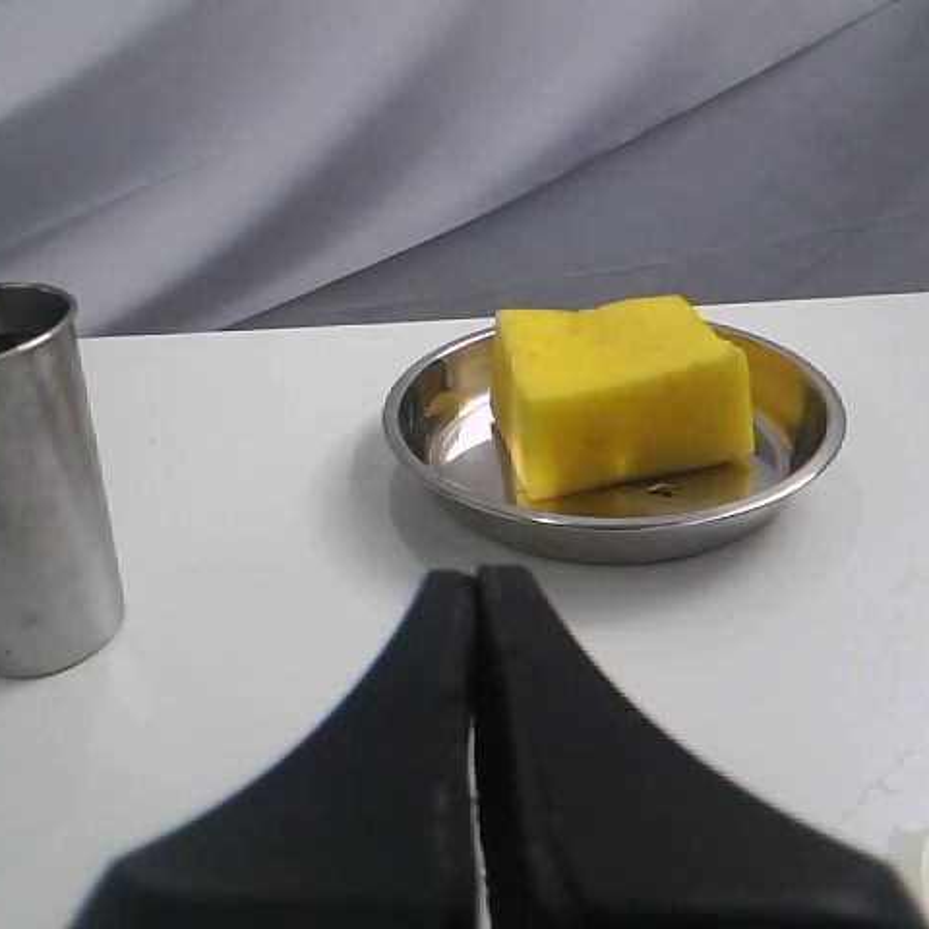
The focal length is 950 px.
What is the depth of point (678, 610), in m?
0.398
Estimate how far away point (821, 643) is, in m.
0.375
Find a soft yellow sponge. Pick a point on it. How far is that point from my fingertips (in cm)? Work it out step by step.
Where the fingertips would meet: pixel (480, 675), depth ≈ 12.0 cm
Soft yellow sponge: pixel (622, 391), depth ≈ 44.9 cm
Forward = object depth - fingertip depth = 44.9 - 12.0 = 32.9 cm
Right of the fingertips ≈ 7.2 cm
Down from the fingertips ≈ -4.6 cm
Straight-line distance = √(forward² + right² + down²) = √(32.9² + 7.2² + (-4.6)²) = 34.0 cm
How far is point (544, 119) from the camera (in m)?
1.029
